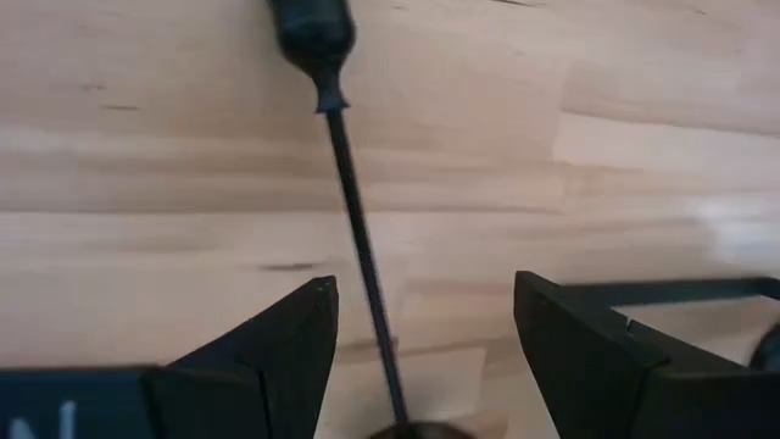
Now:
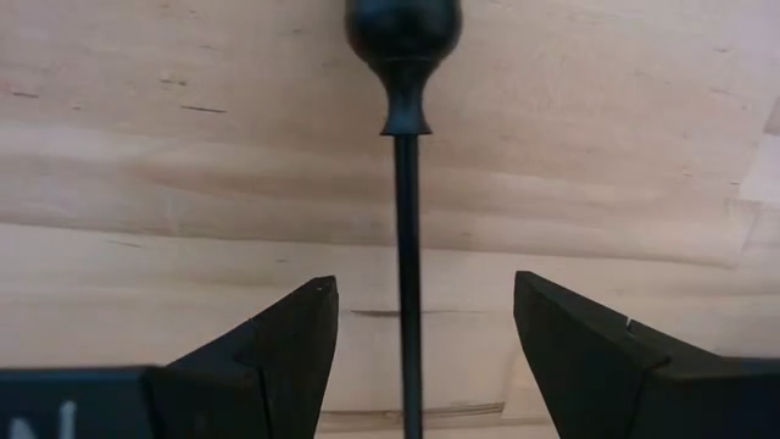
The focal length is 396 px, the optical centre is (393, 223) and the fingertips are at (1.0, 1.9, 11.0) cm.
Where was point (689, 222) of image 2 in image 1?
[519, 180]
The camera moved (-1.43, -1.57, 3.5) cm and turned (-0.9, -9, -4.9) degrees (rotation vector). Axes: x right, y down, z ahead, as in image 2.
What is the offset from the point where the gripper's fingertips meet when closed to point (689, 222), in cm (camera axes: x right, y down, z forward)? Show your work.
Match in image 1: (519, 180)
Lens distortion: small
With the camera's turn undone = (519, 180) rotated by (0.9, 9, 4.9) degrees = (596, 185)
Disparity in x = 596 − 689 = -93 px
Pixels from centre = 596 − 393 = 203 px
Depth = (focal length × move right − pixels from centre × move ahead) / disparity = (396 × (-1.43) − 203 × 3.5) / (-93) = (-566.28 − 710.5) / (-93) = -1276.78 / (-93) = 13.7 cm
Right of the camera ≈ 10.4 cm
Down from the camera ≈ 0.0 cm
Offset = (right, down, depth) − fingertips = (10.4, 0.0, 13.7) − (1.0, 1.9, 11.0) = (9.4, -1.9, 2.7) cm
Would closing now pinch that exact spot? no
